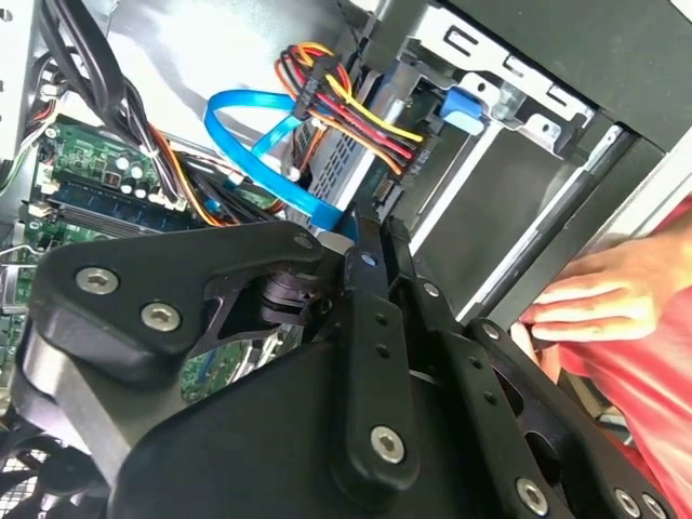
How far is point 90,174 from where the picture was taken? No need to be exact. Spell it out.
twenty-nine centimetres

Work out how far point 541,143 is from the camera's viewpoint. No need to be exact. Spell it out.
nineteen centimetres

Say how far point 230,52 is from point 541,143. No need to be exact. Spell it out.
twenty centimetres

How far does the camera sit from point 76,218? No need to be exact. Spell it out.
twenty-nine centimetres

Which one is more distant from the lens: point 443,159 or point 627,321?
point 627,321

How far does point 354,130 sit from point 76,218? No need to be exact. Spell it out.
twenty-three centimetres

